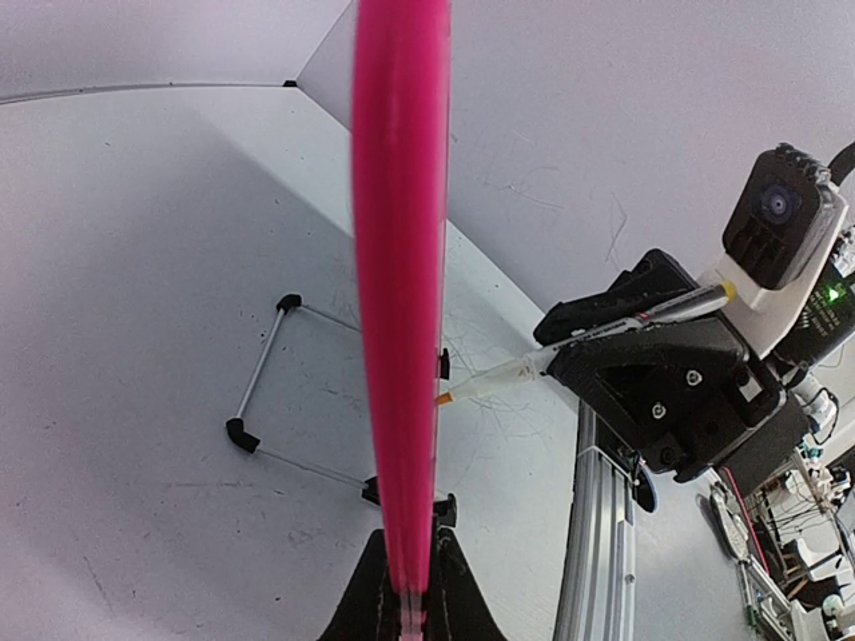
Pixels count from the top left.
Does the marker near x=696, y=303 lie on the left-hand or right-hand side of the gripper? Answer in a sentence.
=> With respect to the fingers, the marker near x=696, y=303 is located on the right.
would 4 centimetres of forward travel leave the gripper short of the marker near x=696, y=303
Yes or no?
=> yes
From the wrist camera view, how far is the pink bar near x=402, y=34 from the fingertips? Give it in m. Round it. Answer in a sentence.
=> The separation between the fingertips and the pink bar near x=402, y=34 measures 0.10 metres.
